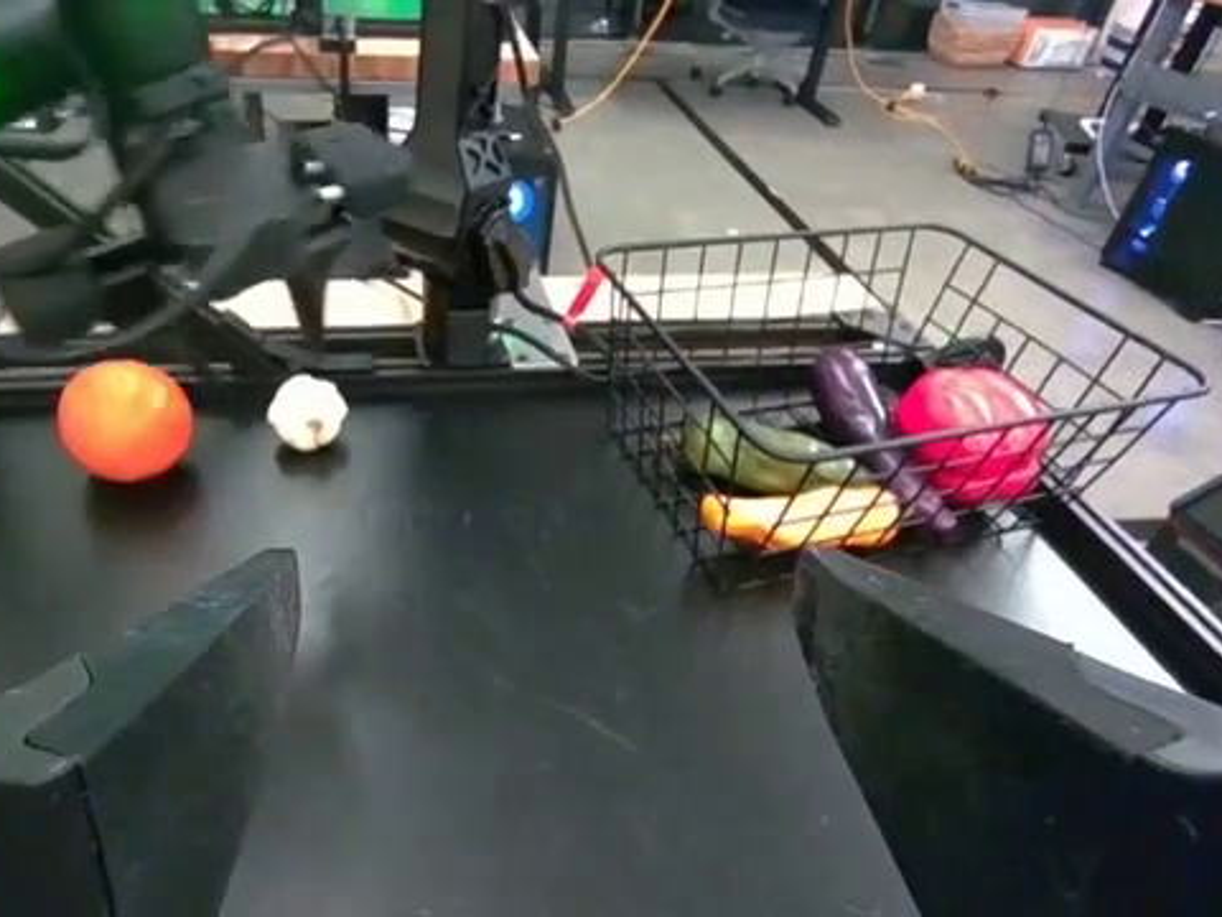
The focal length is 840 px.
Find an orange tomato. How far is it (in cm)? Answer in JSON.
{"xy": [123, 403], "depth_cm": 47.5}
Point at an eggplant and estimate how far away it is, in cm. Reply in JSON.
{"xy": [846, 396], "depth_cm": 56.3}
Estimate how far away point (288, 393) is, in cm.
53.0
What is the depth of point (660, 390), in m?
0.631
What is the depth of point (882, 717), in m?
0.088
